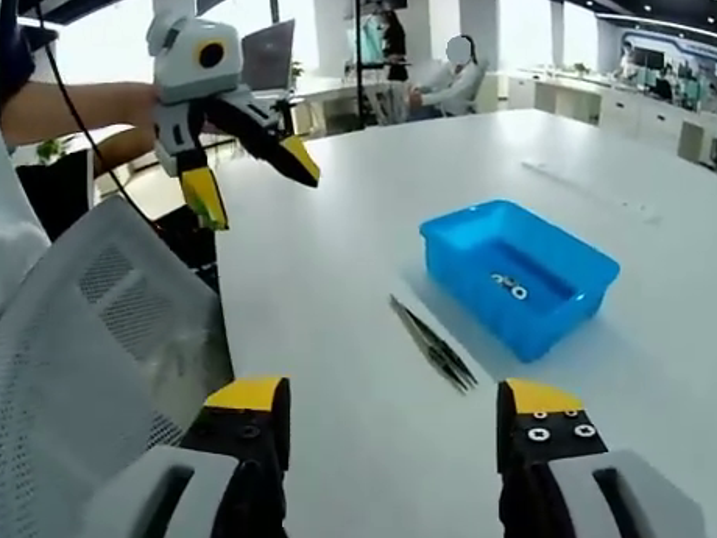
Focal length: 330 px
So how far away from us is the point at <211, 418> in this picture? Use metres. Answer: 0.081 m
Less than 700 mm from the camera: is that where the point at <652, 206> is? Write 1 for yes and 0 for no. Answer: 1
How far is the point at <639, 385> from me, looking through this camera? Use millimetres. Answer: 182 mm
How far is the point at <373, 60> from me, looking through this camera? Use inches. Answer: 71.6 in
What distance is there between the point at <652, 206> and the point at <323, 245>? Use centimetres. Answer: 55.1 cm
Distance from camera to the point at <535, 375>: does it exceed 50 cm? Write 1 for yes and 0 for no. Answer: 0
